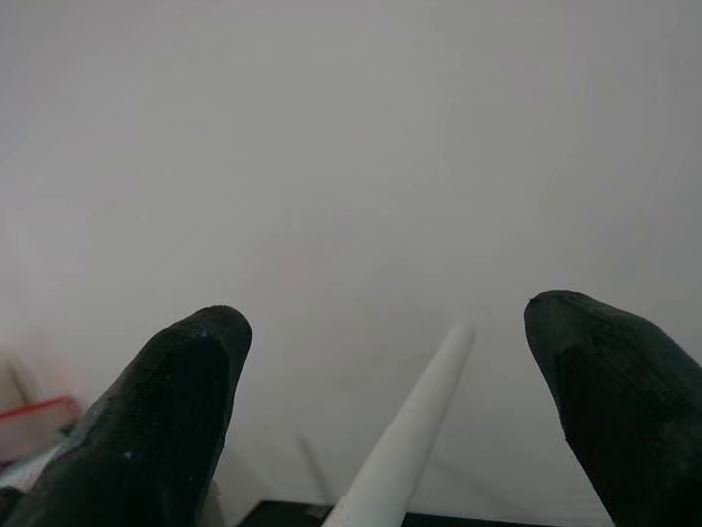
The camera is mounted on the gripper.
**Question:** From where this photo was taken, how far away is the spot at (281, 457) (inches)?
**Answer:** 34.0 inches

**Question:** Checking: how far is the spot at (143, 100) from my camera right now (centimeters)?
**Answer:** 79.2 centimeters

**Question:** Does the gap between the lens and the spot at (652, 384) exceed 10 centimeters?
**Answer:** No

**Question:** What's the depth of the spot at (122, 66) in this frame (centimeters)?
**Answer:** 79.2 centimeters

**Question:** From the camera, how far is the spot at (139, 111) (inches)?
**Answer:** 31.3 inches

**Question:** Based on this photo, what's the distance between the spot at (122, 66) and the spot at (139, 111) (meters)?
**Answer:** 0.085 meters

